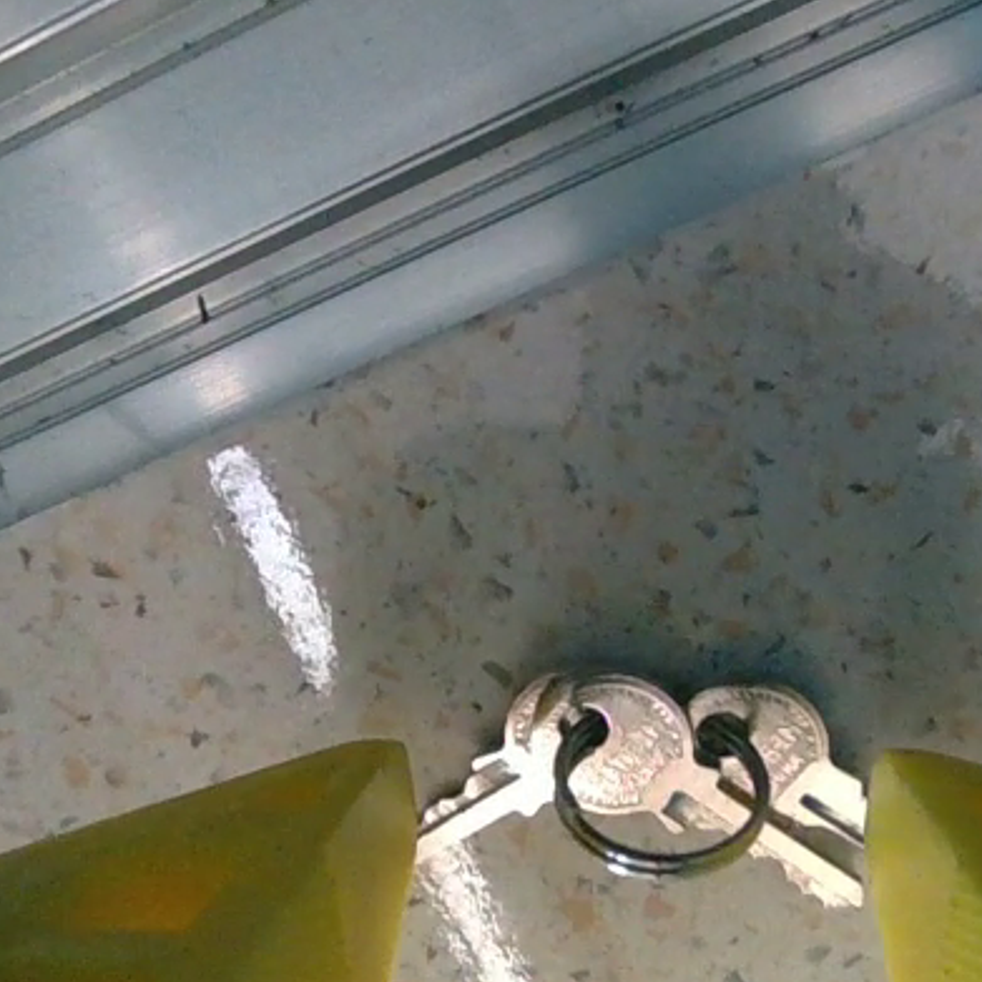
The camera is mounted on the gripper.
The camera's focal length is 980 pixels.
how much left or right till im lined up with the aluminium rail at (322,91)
Left: 3 cm
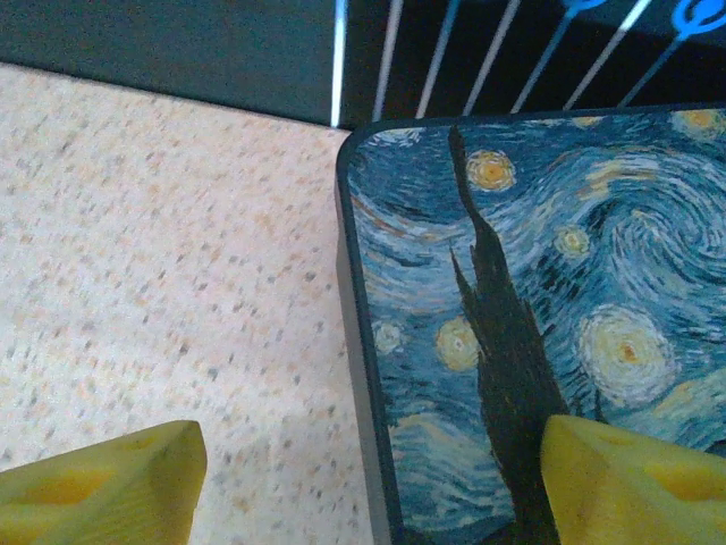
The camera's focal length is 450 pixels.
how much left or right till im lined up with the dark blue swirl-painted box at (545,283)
Right: 4 cm
